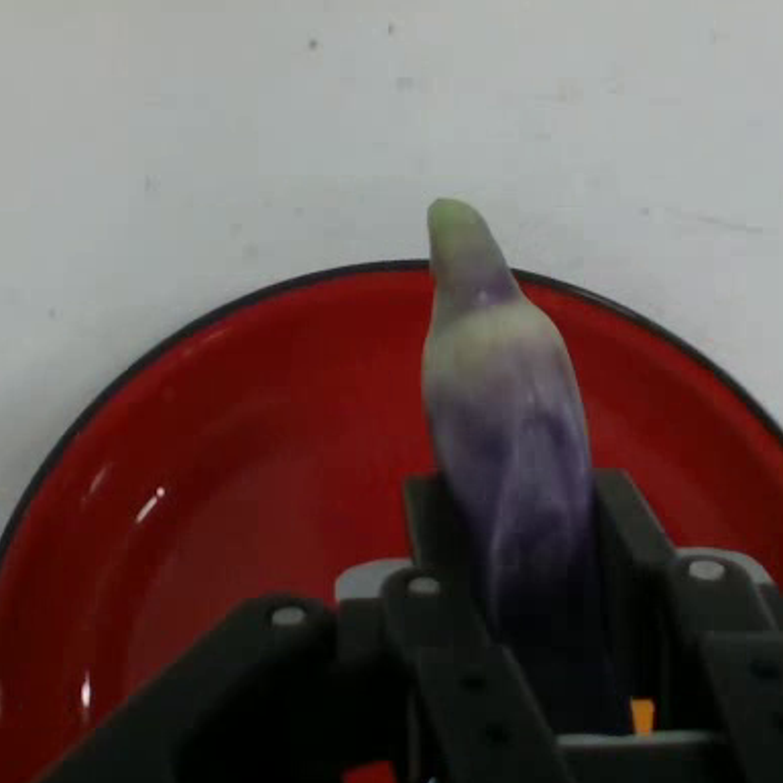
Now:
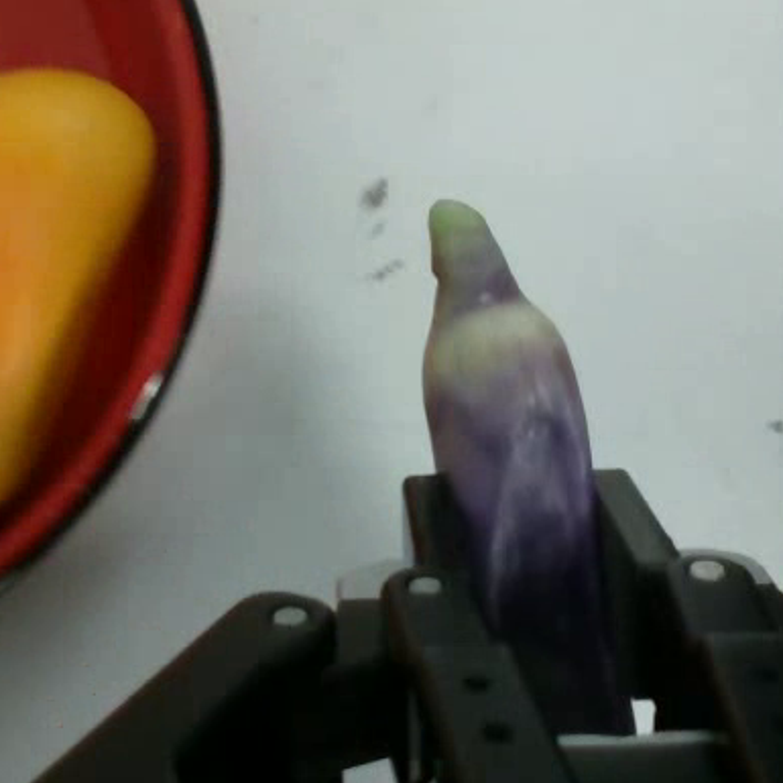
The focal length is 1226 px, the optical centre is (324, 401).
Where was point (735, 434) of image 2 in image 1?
out of view
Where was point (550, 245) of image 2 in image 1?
out of view
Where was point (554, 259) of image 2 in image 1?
out of view
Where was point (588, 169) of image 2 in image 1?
out of view
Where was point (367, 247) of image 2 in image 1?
out of view
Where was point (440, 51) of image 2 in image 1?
out of view
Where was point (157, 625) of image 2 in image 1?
out of view
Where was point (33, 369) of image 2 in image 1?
out of view
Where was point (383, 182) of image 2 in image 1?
out of view
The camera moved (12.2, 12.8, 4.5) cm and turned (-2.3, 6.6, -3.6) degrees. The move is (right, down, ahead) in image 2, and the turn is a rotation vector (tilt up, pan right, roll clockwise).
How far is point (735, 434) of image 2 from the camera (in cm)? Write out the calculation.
In image 1: out of view, so can't triangulate
Depth by eye ≈ 30.0 cm
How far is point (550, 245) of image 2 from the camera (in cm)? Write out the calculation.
In image 1: out of view, so can't triangulate
Depth by eye ≈ 30.6 cm
